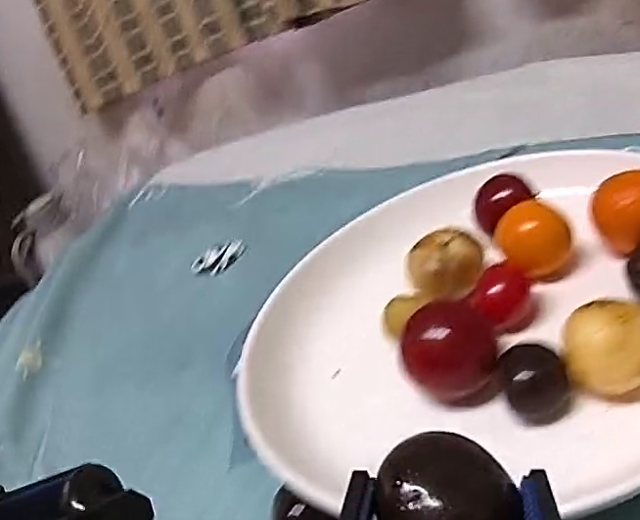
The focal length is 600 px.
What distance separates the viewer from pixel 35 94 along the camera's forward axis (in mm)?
1535

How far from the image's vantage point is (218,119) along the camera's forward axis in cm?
135.1

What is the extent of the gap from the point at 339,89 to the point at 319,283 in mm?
930

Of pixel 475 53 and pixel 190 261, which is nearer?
pixel 190 261

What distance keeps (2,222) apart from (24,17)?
0.553m

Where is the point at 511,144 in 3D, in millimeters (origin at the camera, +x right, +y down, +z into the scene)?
(151, -96, 465)

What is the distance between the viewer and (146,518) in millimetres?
196

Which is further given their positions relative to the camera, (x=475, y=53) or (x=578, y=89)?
(x=475, y=53)

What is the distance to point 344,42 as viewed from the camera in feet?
3.728

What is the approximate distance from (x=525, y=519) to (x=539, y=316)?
184 mm

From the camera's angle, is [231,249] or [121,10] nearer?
[231,249]

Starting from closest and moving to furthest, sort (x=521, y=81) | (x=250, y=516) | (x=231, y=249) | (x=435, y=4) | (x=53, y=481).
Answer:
(x=53, y=481) < (x=250, y=516) < (x=231, y=249) < (x=521, y=81) < (x=435, y=4)

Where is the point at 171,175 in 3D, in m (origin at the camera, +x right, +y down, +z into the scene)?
(-0.205, -0.117, 0.805)

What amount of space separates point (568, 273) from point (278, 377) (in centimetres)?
15.4

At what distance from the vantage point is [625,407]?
0.201m

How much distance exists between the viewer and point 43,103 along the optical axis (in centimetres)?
153.9

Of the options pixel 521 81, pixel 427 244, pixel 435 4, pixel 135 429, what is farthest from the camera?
pixel 435 4

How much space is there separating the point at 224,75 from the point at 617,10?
0.812 metres

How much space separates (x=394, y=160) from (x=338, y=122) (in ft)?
0.552

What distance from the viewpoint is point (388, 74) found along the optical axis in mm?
1141

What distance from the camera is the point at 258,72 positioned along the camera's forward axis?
4.089 ft

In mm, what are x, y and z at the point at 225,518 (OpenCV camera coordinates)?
(-46, 113, 251)

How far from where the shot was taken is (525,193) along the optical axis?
0.309m
